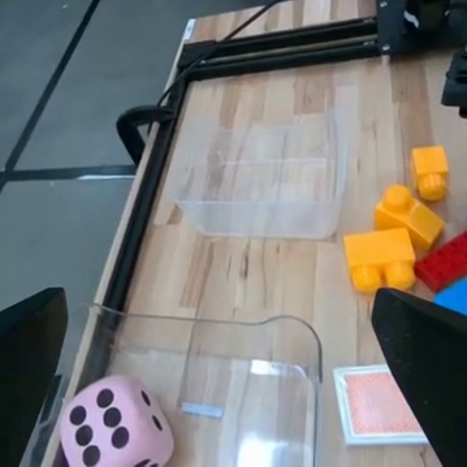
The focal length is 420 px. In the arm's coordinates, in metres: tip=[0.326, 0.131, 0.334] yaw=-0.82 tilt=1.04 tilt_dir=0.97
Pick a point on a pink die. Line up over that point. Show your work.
Pink die: pixel (115, 433)
Spot straight below the gripper: below the picture
Gap right in the picture ≈ -0.169 m
Gap up in the picture ≈ 0.034 m
Picture right, in the arm's axes = (cos(yaw), sin(yaw)) = (cos(-0.82), sin(-0.82)) = (0.682, -0.731)
Picture up, in the arm's axes = (-sin(yaw), cos(yaw)) = (0.731, 0.682)
Move = gap right × picture right + gap up × picture up = -0.169 × (0.682, -0.731) + 0.034 × (0.731, 0.682) = (-0.090, 0.147) m
Target = tip + move = (0.326, 0.131) + (-0.090, 0.147) = (0.236, 0.278) m
Distance to move = √((-0.090)² + 0.147²) = 0.172 m
Already lined up (within 0.02 m)? 0.172 ≥ 0.02, so no
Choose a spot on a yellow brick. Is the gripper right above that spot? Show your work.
Yellow brick: pixel (401, 212)
Spot straight below the gripper: below the picture
Gap right in the picture ≈ 0.118 m
Gap up in the picture ≈ 0.237 m
Picture right, in the arm's axes = (cos(yaw), sin(yaw)) = (cos(-0.82), sin(-0.82)) = (0.682, -0.731)
Picture up, in the arm's axes = (-sin(yaw), cos(yaw)) = (0.731, 0.682)
Move = gap right × picture right + gap up × picture up = 0.118 × (0.682, -0.731) + 0.237 × (0.731, 0.682) = (0.254, 0.075) m
Target = tip + move = (0.326, 0.131) + (0.254, 0.075) = (0.580, 0.206) m
Distance to move = √(0.254² + 0.075²) = 0.265 m
Lined up (within 0.02 m)? 0.265 ≥ 0.02, so no
